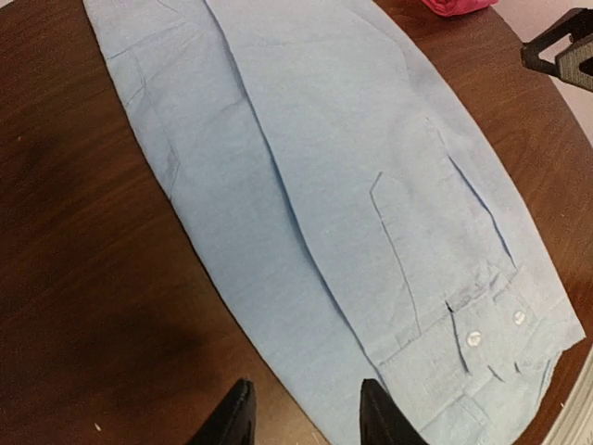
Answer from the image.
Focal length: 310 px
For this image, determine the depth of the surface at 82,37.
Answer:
18.3 centimetres
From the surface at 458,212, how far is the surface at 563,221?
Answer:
20.9 centimetres
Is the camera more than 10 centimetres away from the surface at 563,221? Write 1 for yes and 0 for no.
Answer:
1
